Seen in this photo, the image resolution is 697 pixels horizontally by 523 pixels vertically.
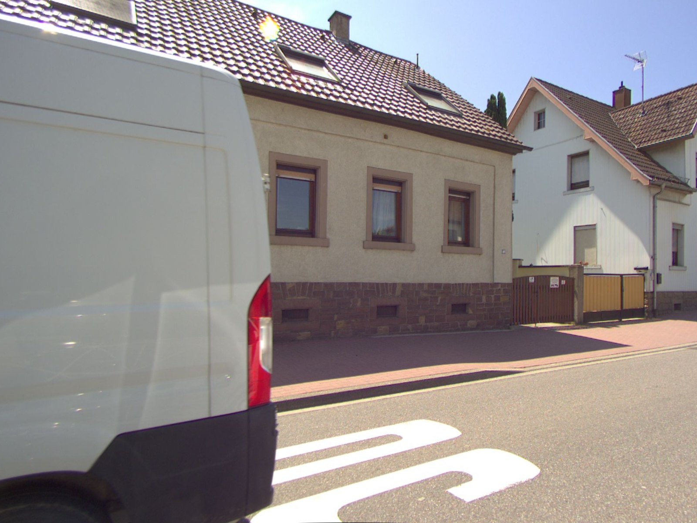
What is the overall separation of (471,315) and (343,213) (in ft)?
30.2

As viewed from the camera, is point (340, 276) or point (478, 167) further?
point (478, 167)

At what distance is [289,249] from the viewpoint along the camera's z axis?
6.85ft

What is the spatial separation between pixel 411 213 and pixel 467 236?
1.96 m

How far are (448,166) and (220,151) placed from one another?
916 cm

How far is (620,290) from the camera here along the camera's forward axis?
47.7 ft

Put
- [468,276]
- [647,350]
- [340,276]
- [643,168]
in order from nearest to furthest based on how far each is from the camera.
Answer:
[340,276] < [647,350] < [468,276] < [643,168]

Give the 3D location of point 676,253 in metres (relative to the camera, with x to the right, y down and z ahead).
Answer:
(12.77, -0.31, 16.49)

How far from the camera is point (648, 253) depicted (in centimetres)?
1513

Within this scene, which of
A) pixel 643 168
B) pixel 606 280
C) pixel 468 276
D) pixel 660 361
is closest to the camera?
pixel 660 361

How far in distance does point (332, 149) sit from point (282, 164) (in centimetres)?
31

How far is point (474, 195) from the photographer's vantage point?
1085 cm

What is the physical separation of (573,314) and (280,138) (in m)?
13.2

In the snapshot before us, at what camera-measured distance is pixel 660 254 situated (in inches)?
617

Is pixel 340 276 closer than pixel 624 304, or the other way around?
pixel 340 276

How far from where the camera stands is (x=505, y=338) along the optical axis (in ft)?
30.0

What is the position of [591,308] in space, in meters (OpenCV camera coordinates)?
(7.83, 1.45, 13.65)

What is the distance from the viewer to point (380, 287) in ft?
30.8

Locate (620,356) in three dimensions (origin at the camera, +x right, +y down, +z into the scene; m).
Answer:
(5.03, 1.68, 7.82)

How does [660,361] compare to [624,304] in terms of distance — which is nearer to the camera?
[660,361]

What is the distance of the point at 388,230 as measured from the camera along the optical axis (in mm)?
10319

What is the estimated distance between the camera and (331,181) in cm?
223

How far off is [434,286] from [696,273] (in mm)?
14046
